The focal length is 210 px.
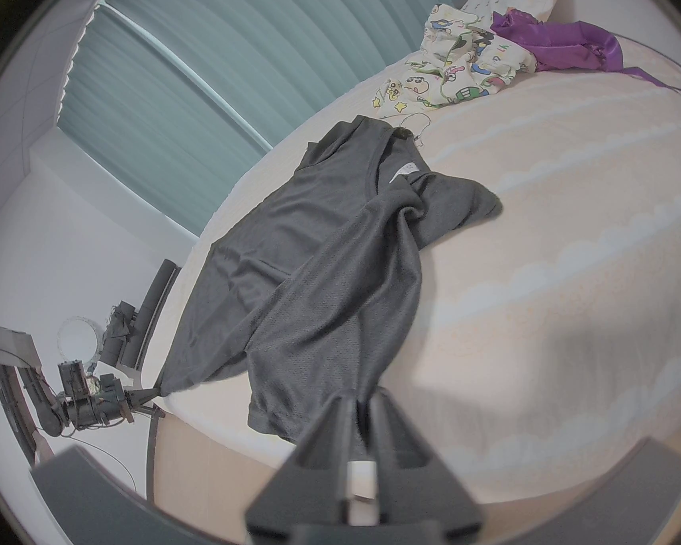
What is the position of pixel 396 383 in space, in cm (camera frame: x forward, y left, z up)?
(9.7, -2.9, -5.8)

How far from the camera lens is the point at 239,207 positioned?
0.682 m

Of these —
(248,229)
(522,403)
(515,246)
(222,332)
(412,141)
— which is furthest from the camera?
(248,229)

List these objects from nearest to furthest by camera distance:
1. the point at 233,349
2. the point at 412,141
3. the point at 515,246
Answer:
the point at 515,246 → the point at 233,349 → the point at 412,141

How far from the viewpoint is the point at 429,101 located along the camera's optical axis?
232 millimetres

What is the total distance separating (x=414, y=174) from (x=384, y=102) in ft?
0.871

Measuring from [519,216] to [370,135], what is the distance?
248mm

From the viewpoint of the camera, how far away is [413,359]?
98 millimetres

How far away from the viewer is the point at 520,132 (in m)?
0.127

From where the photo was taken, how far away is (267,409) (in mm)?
127

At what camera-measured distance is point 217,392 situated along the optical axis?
0.643 feet

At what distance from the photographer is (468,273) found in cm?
10.5

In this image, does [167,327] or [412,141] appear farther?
[167,327]

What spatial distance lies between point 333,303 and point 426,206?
89 mm

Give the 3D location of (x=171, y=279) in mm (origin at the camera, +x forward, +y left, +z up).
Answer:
(1885, 1820, -57)

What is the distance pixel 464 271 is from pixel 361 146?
0.837 ft

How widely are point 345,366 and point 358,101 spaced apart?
73.9 centimetres

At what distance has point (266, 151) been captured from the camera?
154.1cm

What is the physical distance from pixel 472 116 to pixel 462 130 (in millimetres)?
34

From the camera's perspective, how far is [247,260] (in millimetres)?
274

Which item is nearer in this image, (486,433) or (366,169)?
(486,433)

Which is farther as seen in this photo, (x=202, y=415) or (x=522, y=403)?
(x=202, y=415)

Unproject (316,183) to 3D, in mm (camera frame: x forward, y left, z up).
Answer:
(299, 37, 133)
